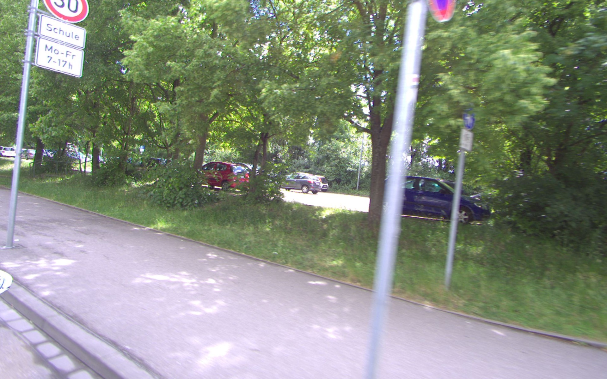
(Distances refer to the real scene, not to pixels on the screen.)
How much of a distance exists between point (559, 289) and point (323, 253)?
14.1ft

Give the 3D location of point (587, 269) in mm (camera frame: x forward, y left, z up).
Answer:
(6326, -5728, -1393)

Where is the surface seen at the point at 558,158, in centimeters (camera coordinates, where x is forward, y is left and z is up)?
(748, -608, 92)

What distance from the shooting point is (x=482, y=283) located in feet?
17.8

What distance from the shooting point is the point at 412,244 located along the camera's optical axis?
297 inches

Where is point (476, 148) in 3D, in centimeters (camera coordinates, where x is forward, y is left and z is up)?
(526, -289, 80)

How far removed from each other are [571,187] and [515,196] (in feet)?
5.19

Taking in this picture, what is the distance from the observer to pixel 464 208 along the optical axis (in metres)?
10.4

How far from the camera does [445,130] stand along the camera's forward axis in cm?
427

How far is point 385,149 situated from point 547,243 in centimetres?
449

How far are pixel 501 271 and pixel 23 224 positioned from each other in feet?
33.3

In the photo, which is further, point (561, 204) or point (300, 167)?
point (300, 167)

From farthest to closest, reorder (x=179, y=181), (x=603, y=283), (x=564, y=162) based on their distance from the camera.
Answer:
(x=179, y=181), (x=564, y=162), (x=603, y=283)

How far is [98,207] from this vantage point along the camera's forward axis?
1017cm

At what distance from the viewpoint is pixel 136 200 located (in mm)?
12829

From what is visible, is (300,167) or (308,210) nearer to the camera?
(308,210)

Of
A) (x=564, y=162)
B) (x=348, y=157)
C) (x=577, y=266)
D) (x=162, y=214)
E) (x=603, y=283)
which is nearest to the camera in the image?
(x=603, y=283)

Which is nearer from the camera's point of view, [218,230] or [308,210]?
[218,230]

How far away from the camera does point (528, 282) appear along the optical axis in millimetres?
5514

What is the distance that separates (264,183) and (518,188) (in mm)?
7818

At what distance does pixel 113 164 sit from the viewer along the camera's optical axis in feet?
52.5

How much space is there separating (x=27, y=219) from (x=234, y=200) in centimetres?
637

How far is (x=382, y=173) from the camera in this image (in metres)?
8.75
